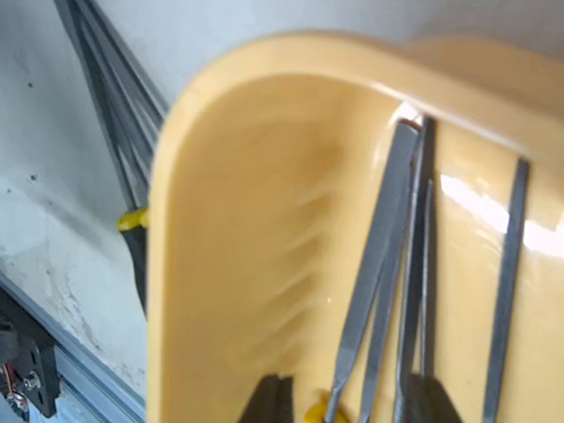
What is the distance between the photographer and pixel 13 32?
0.290 metres

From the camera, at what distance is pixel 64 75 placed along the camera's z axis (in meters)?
0.269

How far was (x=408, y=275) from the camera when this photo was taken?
0.156m

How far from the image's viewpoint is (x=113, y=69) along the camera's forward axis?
0.235 meters

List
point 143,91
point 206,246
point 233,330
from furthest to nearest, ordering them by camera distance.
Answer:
point 143,91 > point 233,330 > point 206,246

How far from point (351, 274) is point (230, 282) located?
0.144 ft

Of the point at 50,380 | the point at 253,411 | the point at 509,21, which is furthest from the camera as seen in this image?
the point at 50,380

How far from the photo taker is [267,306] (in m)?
0.174

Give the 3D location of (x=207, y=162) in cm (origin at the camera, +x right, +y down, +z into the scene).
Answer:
(-1.5, -1.0, 11.4)

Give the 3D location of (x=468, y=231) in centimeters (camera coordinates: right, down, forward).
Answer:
(5.1, 0.5, 14.0)

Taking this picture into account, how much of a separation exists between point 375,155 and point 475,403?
7.5 centimetres

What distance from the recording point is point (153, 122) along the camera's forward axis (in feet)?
0.747

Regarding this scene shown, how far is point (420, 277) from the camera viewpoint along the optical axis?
0.511 ft

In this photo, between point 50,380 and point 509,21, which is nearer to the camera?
point 509,21

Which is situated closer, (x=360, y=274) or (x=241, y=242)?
(x=241, y=242)

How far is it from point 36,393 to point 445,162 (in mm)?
396

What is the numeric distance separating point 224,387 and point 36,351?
28.0cm

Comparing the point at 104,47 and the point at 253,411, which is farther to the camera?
the point at 104,47

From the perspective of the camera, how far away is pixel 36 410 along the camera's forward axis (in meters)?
0.474

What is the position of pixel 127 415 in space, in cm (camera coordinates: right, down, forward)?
(-9.2, 11.3, 36.3)

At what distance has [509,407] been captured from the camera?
15.4 centimetres

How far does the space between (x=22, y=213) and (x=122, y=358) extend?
11.4 centimetres

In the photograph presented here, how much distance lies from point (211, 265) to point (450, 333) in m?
0.073
